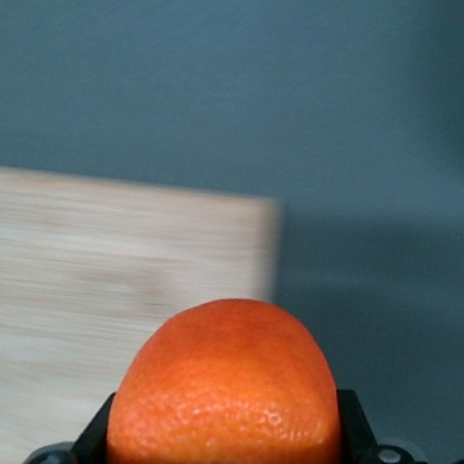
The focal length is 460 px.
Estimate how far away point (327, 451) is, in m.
0.125
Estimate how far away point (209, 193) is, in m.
0.235
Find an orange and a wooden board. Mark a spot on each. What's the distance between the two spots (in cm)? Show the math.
Orange: at (224, 435), depth: about 11.8 cm
Wooden board: at (25, 280), depth: about 24.5 cm
Offset in the image plane: about 12.2 cm
Depth offset = 24.5 - 11.8 = 12.7 cm
Straight-line distance = sqrt(offset in the image plane^2 + depth offset^2) = sqrt(12.2^2 + 12.7^2) = 17.6 cm
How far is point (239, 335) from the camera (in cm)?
13.3
